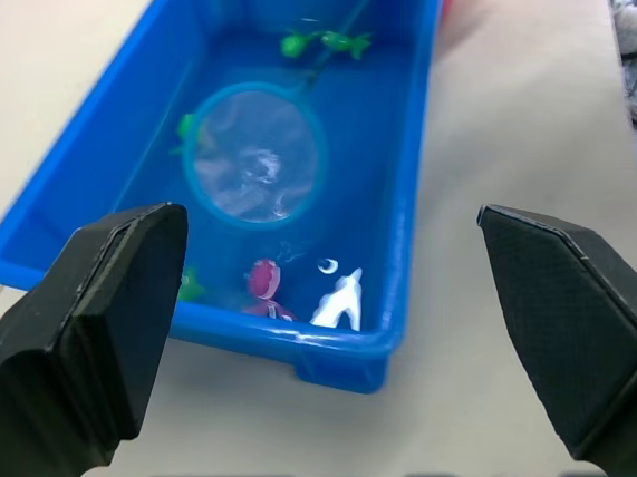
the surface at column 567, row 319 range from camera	7 centimeters.
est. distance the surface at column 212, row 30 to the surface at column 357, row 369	28 centimeters.
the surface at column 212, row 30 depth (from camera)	34 centimeters.
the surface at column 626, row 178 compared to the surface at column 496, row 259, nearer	The surface at column 496, row 259.
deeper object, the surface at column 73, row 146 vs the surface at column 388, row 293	The surface at column 73, row 146.
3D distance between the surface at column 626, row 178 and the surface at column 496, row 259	26 centimeters.
